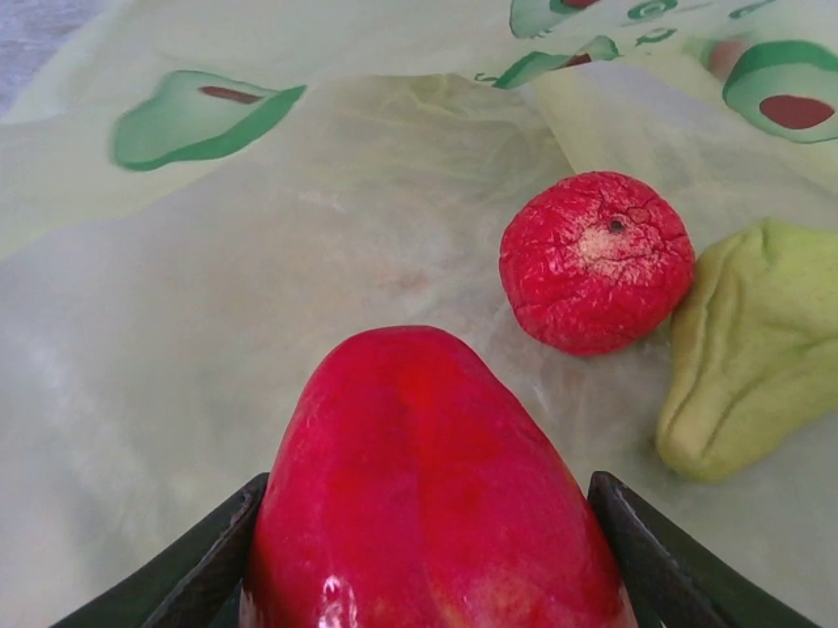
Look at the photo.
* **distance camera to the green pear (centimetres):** 16.3
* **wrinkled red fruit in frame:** True
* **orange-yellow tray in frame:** False
